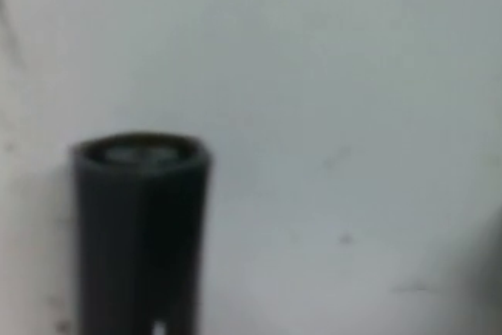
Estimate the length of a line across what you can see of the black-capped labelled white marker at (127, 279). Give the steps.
Physical span ≈ 1.3 cm
Endpoints: (79, 279), (198, 279)
Span in the image = 198 - 79 = 119 px
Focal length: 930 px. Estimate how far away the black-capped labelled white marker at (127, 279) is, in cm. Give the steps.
Depth = focal length · physical span / span in the image = 930 · 1.3 / 119 = 10.2 cm
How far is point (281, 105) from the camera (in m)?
0.112
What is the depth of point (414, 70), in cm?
11.2
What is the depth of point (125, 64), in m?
0.110
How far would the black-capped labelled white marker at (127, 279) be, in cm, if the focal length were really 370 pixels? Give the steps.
Depth = focal length · physical span / span in the image = 370 · 1.3 / 119 = 4.0 cm
